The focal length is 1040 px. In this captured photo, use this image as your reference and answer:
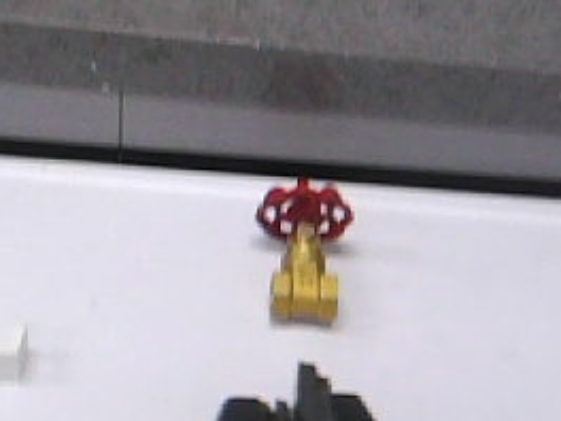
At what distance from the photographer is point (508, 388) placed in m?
0.51

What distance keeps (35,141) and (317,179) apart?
0.550 feet

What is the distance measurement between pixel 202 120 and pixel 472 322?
189mm

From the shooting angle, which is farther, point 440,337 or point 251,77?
point 251,77

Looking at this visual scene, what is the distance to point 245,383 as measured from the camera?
0.50m

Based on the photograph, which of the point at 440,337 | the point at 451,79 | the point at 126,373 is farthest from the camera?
the point at 451,79

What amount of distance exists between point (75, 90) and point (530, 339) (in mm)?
281

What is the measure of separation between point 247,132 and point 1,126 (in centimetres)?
14.2

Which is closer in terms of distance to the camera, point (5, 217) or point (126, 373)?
point (126, 373)

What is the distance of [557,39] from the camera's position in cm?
58.8

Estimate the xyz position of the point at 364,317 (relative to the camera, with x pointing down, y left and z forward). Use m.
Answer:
(0.056, -0.044, 0.538)

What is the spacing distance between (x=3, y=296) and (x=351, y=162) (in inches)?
8.47

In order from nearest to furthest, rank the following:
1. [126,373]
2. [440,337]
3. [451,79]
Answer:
[126,373], [440,337], [451,79]

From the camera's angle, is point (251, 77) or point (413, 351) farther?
point (251, 77)

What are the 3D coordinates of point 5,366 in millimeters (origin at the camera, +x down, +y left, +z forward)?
(72, 126, 480)

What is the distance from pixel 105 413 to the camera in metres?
0.47

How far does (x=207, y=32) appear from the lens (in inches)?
21.95

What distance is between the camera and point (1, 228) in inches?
22.19

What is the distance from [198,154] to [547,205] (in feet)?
0.69

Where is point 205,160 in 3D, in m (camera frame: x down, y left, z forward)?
(-0.030, 0.045, 0.618)

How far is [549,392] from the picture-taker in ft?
1.67

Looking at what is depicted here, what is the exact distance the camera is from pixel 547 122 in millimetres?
588

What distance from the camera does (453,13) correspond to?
600 mm
